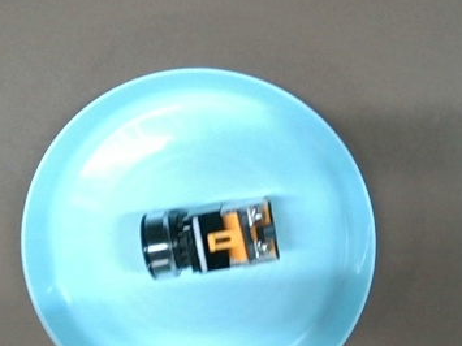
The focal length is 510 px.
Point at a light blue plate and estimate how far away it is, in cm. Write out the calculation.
Pixel: (212, 344)
Endpoints: (22, 242), (374, 242)
Apparent span = 374 - 22 = 352 px
True span: about 18.4 cm
Distance from the camera = focal length * true span / apparent span = 510 * 18.4 / 352 = 26.7 cm
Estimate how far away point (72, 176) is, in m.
0.266
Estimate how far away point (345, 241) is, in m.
0.267
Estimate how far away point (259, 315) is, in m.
0.283
